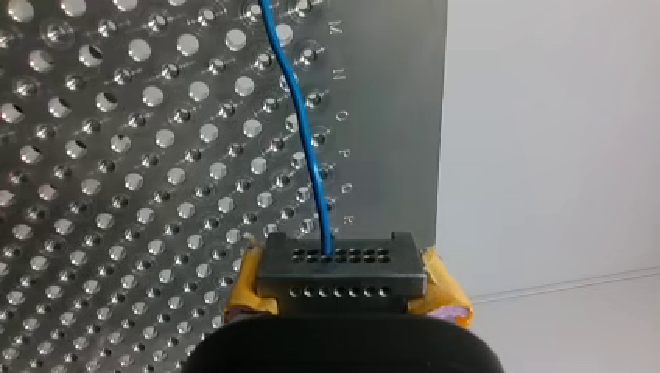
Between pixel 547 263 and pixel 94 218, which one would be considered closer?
pixel 94 218

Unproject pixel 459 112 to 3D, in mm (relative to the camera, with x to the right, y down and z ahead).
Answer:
(265, -181, 975)

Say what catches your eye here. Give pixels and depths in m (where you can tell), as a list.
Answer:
- black holed block (343,272): 0.112 m
- cable (304,131)

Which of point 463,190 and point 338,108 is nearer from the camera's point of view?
point 338,108

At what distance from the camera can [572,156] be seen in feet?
3.504

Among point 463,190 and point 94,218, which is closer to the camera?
point 94,218

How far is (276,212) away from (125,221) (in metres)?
0.075

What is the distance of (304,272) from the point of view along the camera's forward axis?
113mm

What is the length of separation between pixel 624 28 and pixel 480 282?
26.06 inches

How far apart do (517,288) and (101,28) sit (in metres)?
1.259

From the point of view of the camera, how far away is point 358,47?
0.207 meters

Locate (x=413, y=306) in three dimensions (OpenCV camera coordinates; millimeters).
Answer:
(20, 26, 114)

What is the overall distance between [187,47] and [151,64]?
0.056 feet

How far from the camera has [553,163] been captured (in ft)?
3.518

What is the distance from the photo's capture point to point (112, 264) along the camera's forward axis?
0.250 meters

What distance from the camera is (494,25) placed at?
88.4cm

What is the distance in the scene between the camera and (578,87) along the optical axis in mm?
976

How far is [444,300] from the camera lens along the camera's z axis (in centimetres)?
11.3
